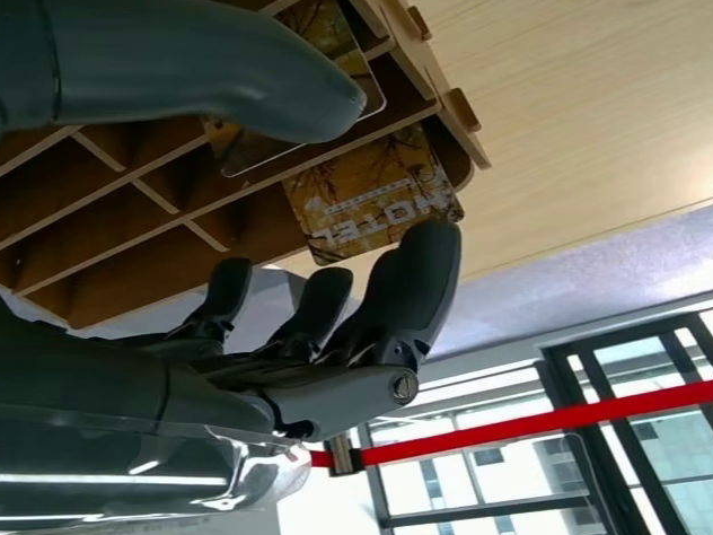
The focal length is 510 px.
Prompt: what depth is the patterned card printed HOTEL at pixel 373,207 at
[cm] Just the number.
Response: 20.9

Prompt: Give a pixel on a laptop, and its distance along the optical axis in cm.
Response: not in the image

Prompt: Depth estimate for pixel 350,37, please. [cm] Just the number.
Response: 15.0

